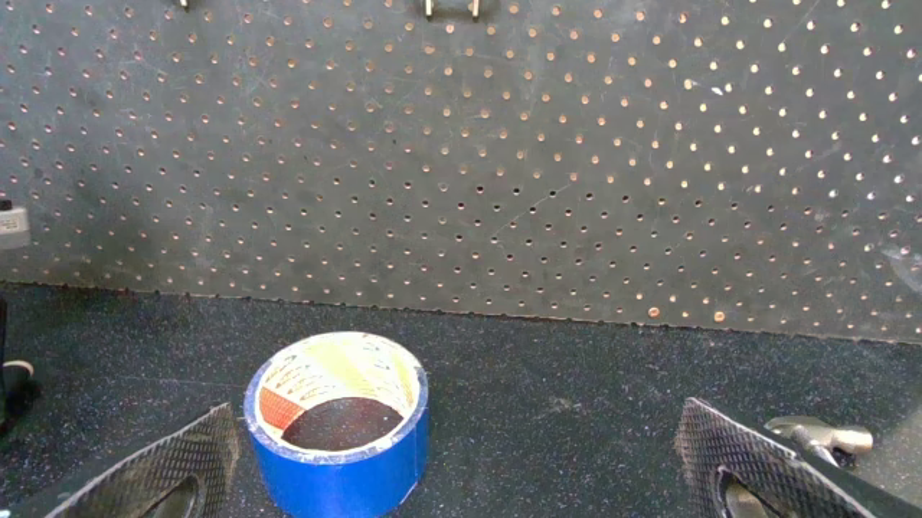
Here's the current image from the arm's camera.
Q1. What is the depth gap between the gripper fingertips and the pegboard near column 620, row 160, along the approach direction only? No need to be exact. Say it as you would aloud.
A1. Two hundred forty-seven millimetres

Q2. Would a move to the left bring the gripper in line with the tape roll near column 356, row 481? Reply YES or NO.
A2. YES

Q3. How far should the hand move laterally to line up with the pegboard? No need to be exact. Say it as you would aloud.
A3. Right one hundred six millimetres

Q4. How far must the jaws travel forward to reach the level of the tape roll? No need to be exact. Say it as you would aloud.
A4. Sixty-eight millimetres

